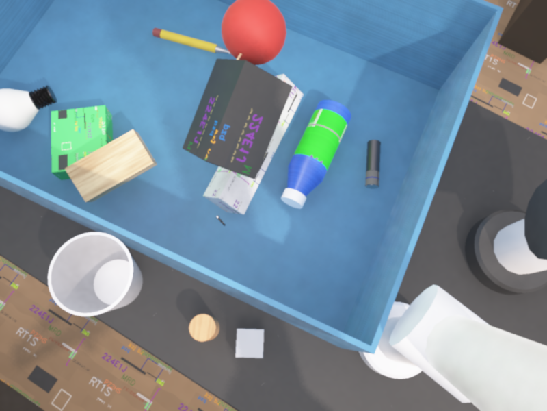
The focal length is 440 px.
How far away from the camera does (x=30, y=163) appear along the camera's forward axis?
59.9 cm

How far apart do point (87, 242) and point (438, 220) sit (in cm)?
44.6

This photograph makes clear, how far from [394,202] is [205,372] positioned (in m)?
0.33

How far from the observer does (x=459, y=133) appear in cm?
62.9

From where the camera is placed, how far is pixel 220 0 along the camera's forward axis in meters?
0.68

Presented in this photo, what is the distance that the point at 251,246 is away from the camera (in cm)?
57.4

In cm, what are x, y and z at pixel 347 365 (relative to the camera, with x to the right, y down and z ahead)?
(9.0, 19.6, 53.8)

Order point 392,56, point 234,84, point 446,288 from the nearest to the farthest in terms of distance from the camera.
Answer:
point 234,84 → point 446,288 → point 392,56

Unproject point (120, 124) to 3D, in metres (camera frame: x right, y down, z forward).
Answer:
(-0.216, -0.114, 0.618)

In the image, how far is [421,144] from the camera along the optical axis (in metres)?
0.59

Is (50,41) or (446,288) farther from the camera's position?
(50,41)

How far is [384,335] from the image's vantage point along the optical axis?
48.4 cm

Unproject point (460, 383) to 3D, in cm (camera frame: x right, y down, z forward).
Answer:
(11.5, 11.0, 26.9)

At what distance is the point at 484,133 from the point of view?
0.63 m

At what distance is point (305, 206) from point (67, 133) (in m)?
0.33

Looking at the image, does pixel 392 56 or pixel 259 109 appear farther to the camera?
pixel 392 56

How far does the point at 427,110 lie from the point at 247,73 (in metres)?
0.31

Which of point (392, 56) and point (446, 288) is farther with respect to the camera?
point (392, 56)

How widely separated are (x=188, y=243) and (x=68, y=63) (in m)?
0.33

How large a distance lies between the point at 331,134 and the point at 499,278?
27.3cm

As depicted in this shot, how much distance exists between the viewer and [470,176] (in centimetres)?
61.1

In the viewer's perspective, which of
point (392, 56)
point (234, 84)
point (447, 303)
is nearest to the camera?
point (447, 303)

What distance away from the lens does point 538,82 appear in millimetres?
1385
